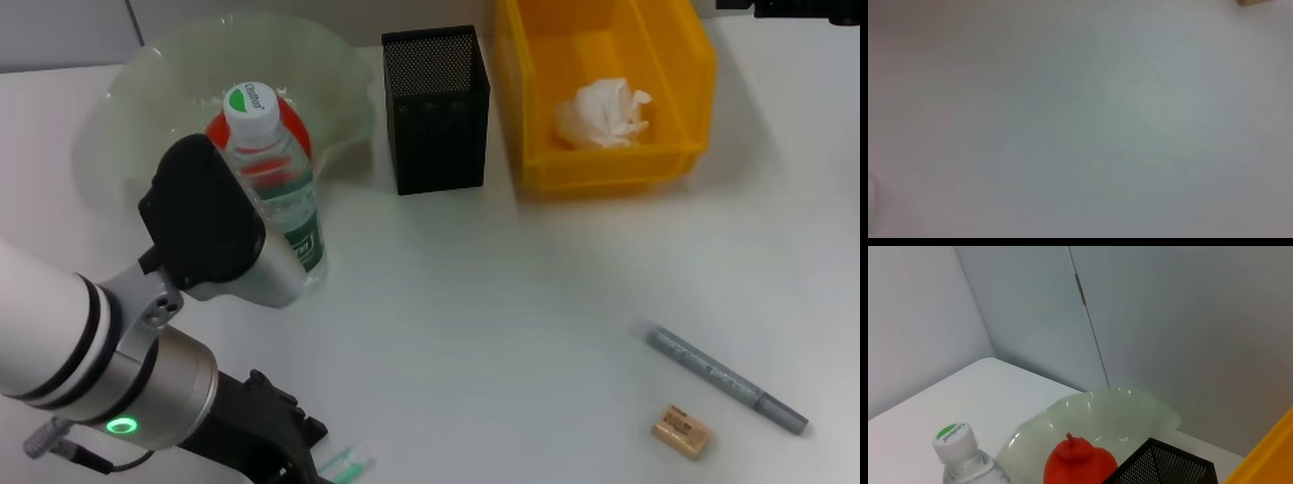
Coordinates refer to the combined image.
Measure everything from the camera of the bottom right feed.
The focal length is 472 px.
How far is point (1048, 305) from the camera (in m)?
0.731
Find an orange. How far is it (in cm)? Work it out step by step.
Pixel: (1074, 465)
Edges: (1047, 459), (1115, 459)
Span in pixels = 1115 - 1047 = 68 px
Real span ≈ 7.7 cm
Depth = focal length * real span / span in pixels = 472 * 7.7 / 68 = 53.4 cm
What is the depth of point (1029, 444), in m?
0.594
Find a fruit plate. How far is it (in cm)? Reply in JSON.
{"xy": [1134, 405], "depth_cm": 61.0}
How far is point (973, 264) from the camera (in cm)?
89.1
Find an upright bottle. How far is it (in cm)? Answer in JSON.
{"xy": [956, 442], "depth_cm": 39.0}
